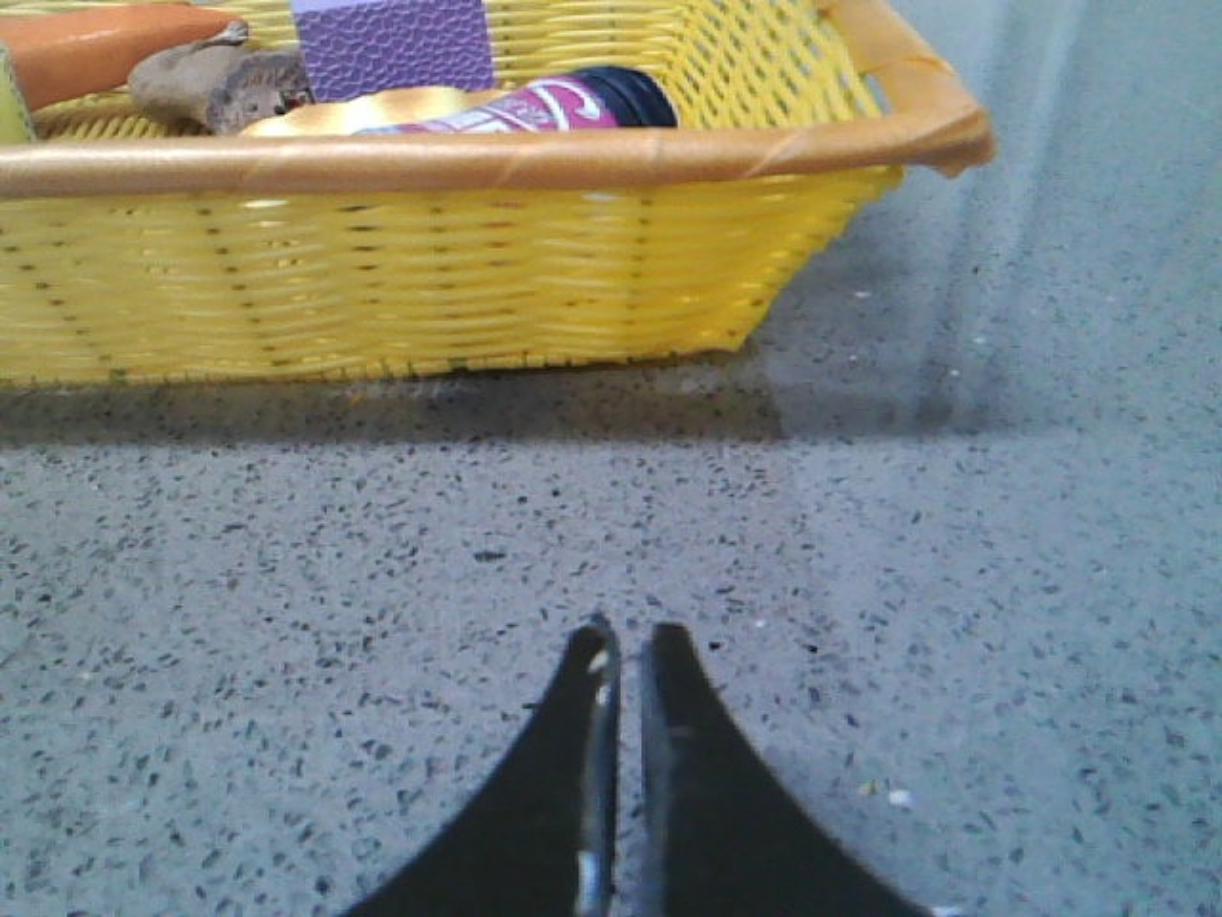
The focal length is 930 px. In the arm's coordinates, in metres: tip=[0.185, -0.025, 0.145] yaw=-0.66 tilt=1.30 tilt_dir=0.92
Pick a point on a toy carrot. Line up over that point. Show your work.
Toy carrot: pixel (79, 52)
Where the gripper would land: (634, 852)
Error right in the picture ≈ -0.197 m
Error up in the picture ≈ 0.298 m
Picture right, in the arm's axes = (cos(yaw), sin(yaw)) = (cos(-0.66), sin(-0.66)) = (0.790, -0.613)
Picture up, in the arm's axes = (-sin(yaw), cos(yaw)) = (0.613, 0.790)
Move = error right · picture right + error up · picture up = -0.197 · (0.790, -0.613) + 0.298 · (0.613, 0.790) = (0.027, 0.356) m
New position = tip + move = (0.185, -0.025) + (0.027, 0.356) = (0.212, 0.331) m
Length of the move = √(0.027² + 0.356²) = 0.357 m
Lined up before the move (within 0.02 m)? 0.357 ≥ 0.02, so no
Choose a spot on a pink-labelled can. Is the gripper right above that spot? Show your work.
Pink-labelled can: pixel (596, 96)
Where the gripper would land: (634, 852)
Error right in the picture ≈ -0.002 m
Error up in the picture ≈ 0.161 m
Picture right, in the arm's axes = (cos(yaw), sin(yaw)) = (cos(-0.66), sin(-0.66)) = (0.790, -0.613)
Picture up, in the arm's axes = (-sin(yaw), cos(yaw)) = (0.613, 0.790)
Move = error right · picture right + error up · picture up = -0.002 · (0.790, -0.613) + 0.161 · (0.613, 0.790) = (0.097, 0.128) m
New position = tip + move = (0.185, -0.025) + (0.097, 0.128) = (0.282, 0.103) m
Length of the move = √(0.097² + 0.128²) = 0.161 m
Lined up (within 0.02 m)? 0.161 ≥ 0.02, so no
